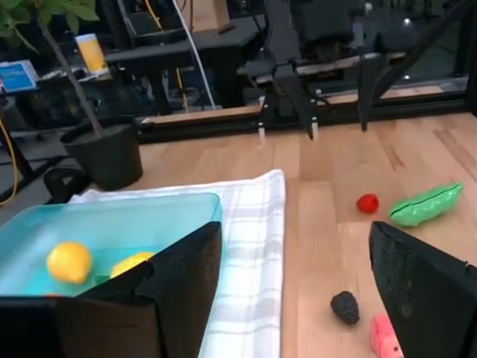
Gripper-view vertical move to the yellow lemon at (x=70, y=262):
down
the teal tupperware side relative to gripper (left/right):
left
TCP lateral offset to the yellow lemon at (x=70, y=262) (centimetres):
22 left
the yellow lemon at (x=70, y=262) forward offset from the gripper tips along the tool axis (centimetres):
20
